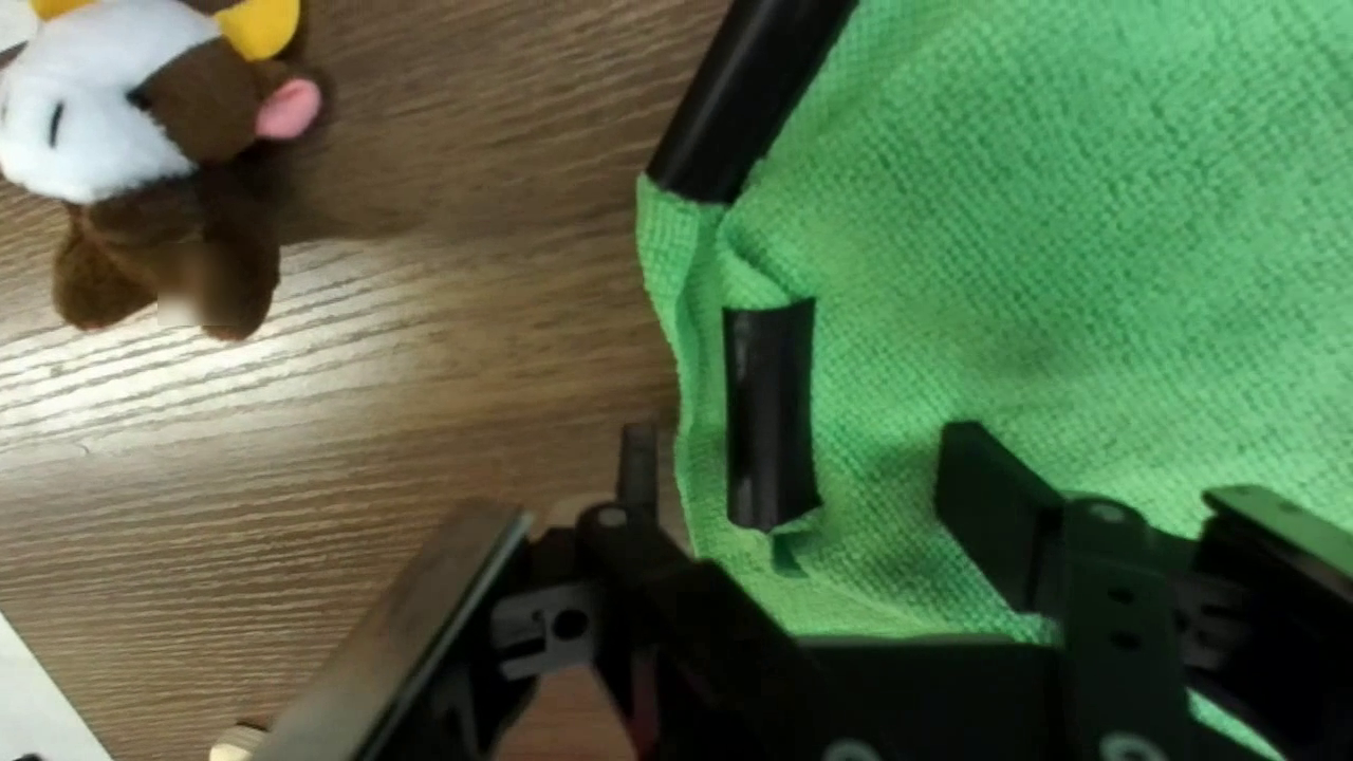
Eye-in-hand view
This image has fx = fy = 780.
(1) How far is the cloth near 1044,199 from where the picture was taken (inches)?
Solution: 5.4 in, roughly.
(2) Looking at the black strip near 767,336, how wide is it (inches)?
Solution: Close to 0.6 in.
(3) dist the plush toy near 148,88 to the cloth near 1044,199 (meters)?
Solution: Just about 0.159 m.
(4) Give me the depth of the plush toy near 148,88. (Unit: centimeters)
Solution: I'd say 13.7 cm.
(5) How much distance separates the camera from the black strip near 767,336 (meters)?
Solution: The depth is 0.148 m.
